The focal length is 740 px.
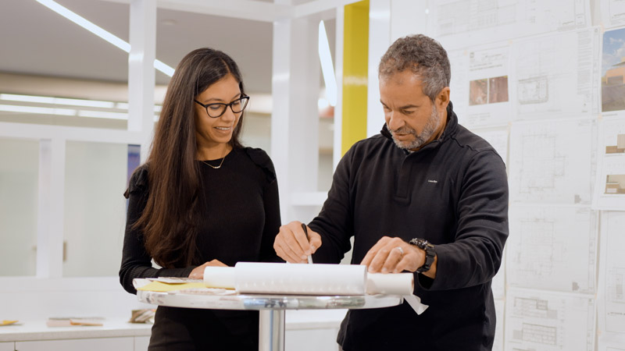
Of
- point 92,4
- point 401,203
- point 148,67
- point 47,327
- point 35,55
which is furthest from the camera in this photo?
point 35,55

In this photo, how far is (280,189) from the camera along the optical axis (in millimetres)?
4145

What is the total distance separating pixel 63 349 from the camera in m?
3.13

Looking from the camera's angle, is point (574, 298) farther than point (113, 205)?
No

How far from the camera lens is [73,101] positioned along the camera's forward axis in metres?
8.87

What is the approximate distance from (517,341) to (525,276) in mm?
243

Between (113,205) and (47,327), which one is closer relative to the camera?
(47,327)

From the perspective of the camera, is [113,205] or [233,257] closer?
[233,257]

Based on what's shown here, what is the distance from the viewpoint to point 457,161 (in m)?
1.84

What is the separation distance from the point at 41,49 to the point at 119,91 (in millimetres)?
1939

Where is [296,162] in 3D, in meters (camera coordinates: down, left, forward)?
(-0.07, 0.09, 4.15)

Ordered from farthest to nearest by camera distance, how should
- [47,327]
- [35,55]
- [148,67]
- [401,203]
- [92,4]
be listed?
[35,55] > [92,4] > [148,67] > [47,327] > [401,203]

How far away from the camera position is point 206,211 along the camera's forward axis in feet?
6.71

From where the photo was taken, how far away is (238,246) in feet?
6.73

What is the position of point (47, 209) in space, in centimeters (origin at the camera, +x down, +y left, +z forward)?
(16, 128, 358)

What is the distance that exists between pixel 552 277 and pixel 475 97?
77 centimetres

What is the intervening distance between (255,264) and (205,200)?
66cm

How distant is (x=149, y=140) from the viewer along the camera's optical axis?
131 inches

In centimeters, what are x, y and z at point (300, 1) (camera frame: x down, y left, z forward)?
(-98, 7, 420)

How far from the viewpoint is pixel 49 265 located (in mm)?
3580

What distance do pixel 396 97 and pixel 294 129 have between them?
2.32 m

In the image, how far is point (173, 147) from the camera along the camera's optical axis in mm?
2076

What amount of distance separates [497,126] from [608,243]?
2.10 feet
